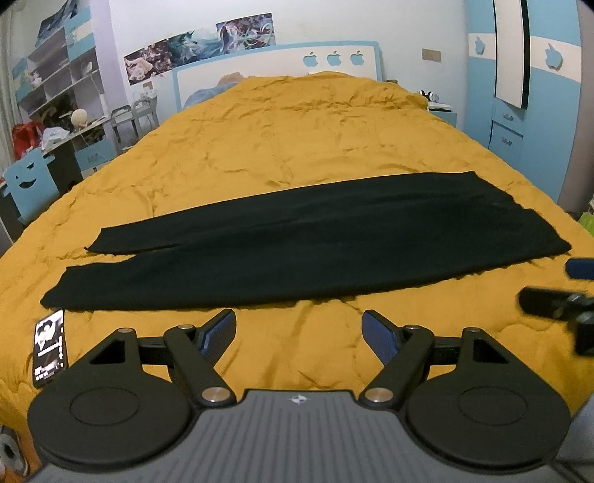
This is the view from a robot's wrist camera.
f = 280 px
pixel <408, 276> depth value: 313 mm
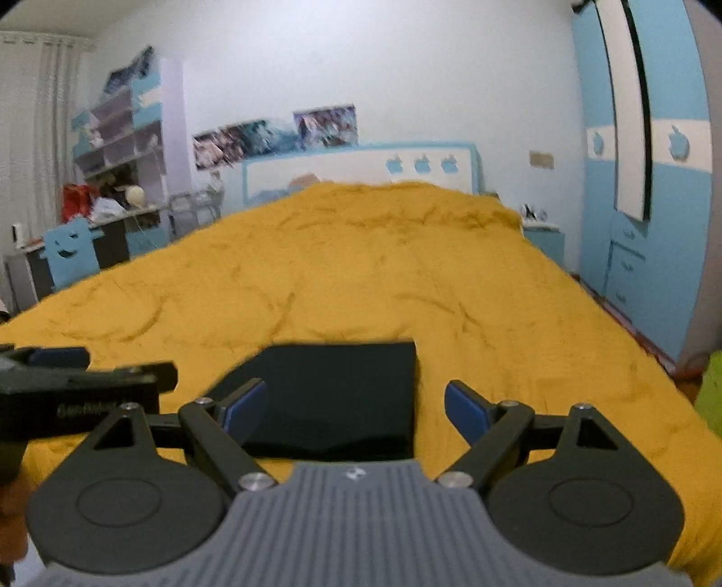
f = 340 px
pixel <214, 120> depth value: 2064 mm
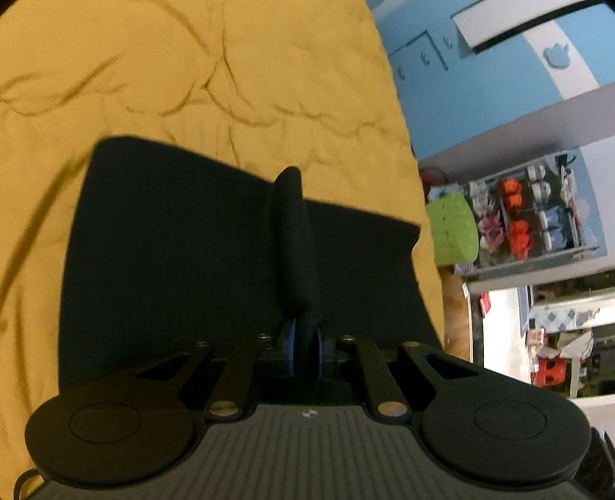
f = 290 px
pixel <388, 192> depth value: 303 mm
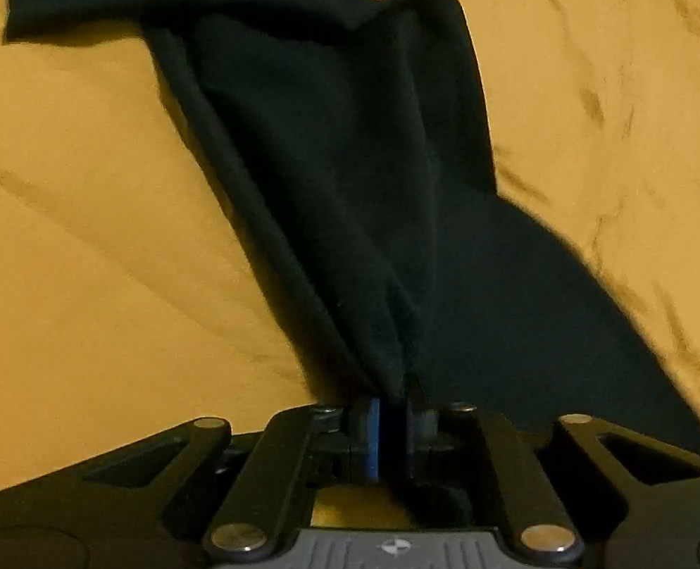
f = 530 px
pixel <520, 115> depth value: 333 mm
